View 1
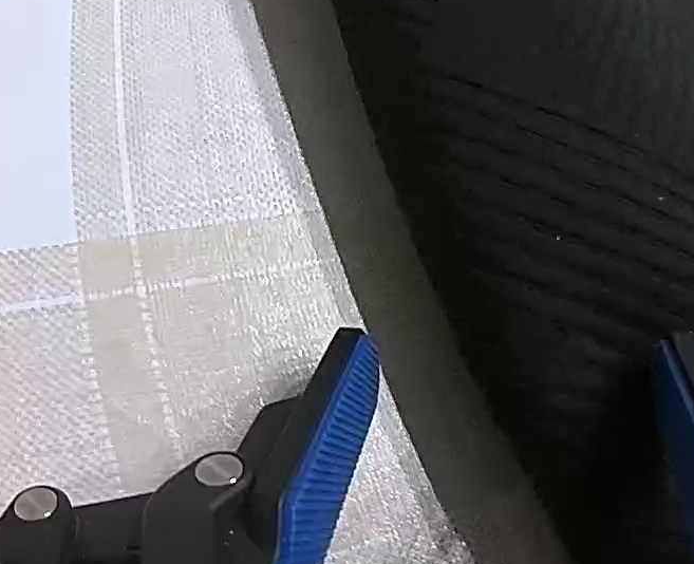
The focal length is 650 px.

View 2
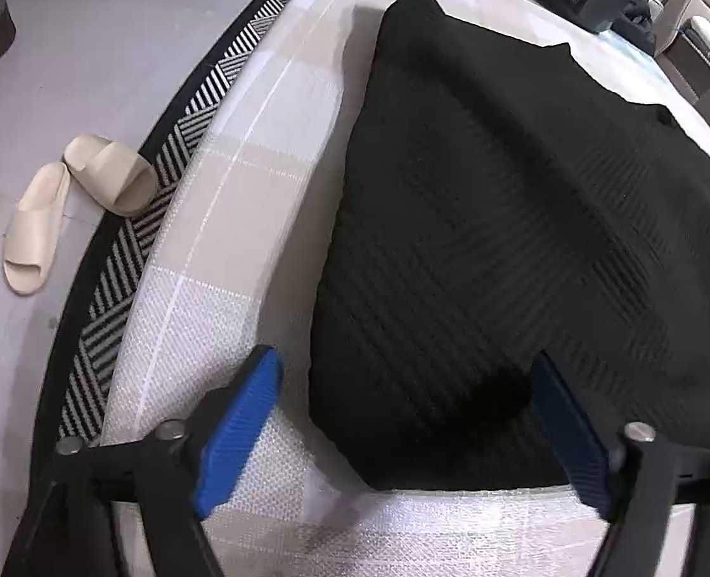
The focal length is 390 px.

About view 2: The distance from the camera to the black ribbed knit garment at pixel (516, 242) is 7 inches.
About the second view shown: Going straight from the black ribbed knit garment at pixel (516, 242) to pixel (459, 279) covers 2 inches.
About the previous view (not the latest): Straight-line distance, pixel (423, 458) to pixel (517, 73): 3 inches.
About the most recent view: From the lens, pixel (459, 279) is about 6 inches away.
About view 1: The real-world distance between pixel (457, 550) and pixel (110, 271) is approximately 4 inches.
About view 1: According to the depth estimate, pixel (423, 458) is 6 inches from the camera.
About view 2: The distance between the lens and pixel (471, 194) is 7 inches.
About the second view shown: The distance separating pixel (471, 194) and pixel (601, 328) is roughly 4 inches.
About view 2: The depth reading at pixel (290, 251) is 6 inches.
